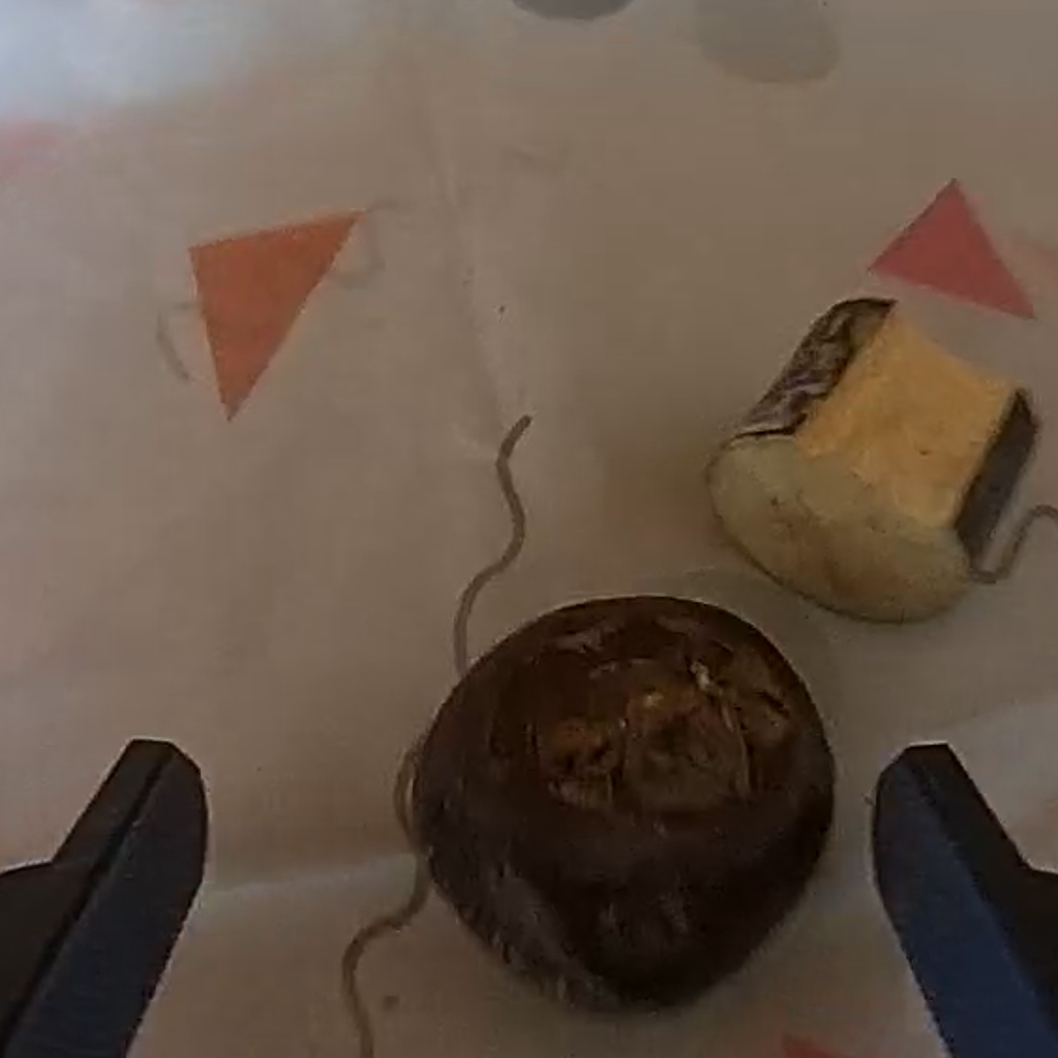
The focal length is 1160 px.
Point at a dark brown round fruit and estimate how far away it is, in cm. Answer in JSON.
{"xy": [623, 788], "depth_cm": 10.9}
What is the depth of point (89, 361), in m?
0.153
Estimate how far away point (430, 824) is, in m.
0.111
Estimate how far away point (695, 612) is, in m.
0.123
